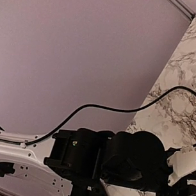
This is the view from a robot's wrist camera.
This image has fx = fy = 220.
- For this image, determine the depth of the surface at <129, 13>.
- 31.0 in
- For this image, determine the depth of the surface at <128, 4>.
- 30.7 in
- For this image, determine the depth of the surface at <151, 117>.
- 27.1 in
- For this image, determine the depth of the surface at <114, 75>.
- 32.1 in
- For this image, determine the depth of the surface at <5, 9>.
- 27.0 in
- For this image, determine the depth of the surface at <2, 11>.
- 27.0 in
